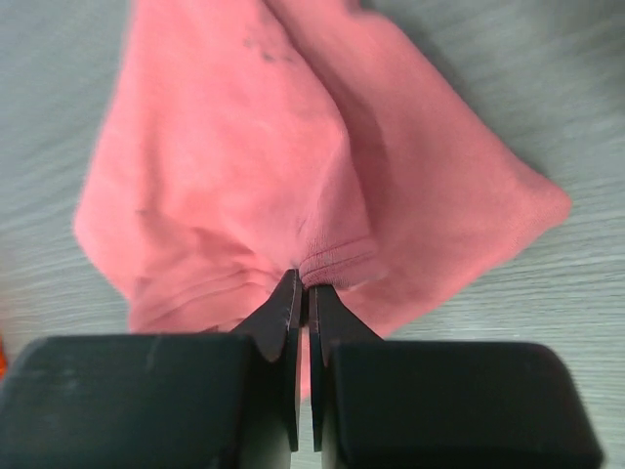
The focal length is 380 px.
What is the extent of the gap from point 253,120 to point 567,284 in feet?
0.518

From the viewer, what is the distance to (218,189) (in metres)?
0.196

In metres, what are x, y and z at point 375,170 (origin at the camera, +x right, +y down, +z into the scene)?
(0.028, -0.029, 0.172)

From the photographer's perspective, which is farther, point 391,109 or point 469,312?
point 469,312

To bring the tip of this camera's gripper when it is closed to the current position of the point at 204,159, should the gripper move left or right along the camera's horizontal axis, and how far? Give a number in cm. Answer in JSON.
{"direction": "left", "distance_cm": 5.3}

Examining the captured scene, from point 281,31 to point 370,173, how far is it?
72mm

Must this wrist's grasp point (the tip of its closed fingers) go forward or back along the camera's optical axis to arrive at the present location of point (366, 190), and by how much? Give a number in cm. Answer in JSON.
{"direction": "forward", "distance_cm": 2.6}

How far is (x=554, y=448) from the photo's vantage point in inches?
1.16

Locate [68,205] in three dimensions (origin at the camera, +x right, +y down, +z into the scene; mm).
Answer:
(-206, -24, 318)

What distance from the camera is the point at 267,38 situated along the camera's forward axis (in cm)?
16.5

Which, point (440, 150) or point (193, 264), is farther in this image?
point (193, 264)

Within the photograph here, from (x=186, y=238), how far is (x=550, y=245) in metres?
0.182

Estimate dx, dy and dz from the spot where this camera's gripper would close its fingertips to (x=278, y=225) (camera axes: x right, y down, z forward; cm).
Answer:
(-1.4, -2.2, 3.1)

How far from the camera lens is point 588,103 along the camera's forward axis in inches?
5.75

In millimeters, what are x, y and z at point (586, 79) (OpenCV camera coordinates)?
(104, -59, 144)

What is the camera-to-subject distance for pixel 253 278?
0.684 ft

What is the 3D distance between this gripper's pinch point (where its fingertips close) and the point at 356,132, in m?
0.070

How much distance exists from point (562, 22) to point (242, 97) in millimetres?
132

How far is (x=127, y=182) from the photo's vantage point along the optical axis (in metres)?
0.217

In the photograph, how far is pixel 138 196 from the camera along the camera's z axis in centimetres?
21.3

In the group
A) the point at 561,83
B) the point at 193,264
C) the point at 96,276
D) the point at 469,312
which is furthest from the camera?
the point at 96,276

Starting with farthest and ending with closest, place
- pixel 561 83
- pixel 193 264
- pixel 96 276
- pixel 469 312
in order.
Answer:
pixel 96 276 > pixel 193 264 > pixel 469 312 > pixel 561 83

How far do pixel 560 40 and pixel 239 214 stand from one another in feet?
0.506

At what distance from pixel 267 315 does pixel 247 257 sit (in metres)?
0.113

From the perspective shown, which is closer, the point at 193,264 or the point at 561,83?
the point at 561,83

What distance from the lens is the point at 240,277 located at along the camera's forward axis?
21.1 cm

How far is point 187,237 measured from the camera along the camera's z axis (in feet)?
0.706
